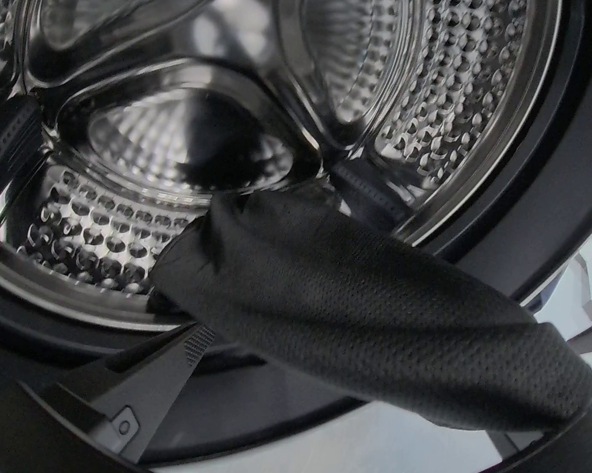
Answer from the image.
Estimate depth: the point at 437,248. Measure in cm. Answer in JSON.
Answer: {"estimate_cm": 14.0}
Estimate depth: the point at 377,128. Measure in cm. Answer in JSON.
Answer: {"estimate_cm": 31.6}
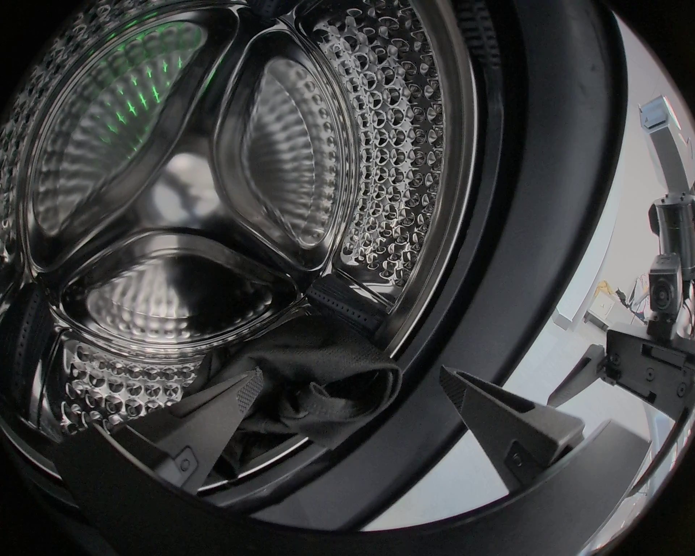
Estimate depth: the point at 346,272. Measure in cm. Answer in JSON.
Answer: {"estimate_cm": 33.2}
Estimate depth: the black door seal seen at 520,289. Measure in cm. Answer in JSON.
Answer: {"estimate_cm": 8.4}
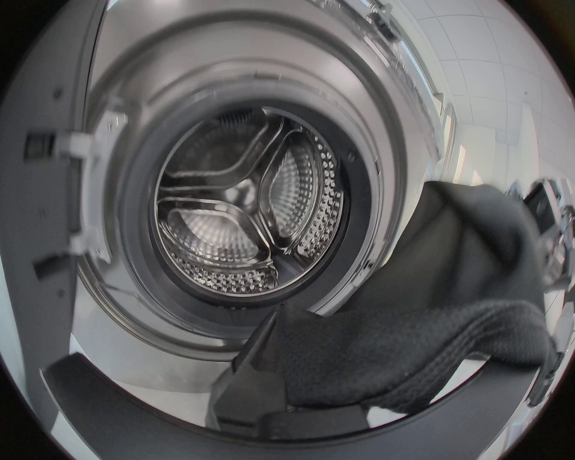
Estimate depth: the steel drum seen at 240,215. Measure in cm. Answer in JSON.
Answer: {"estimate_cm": 43.1}
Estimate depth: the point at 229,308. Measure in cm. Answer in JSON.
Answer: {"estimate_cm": 23.3}
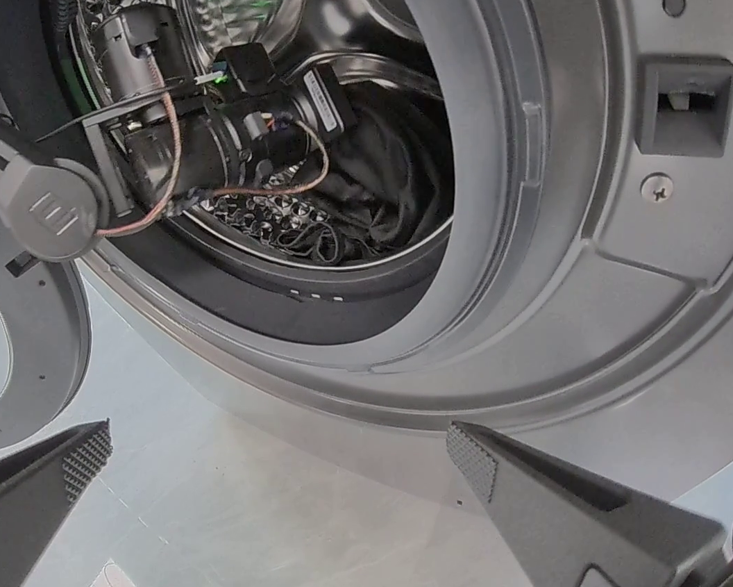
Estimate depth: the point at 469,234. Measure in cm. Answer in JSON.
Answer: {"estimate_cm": 10.7}
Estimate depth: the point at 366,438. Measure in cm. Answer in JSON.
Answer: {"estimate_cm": 30.4}
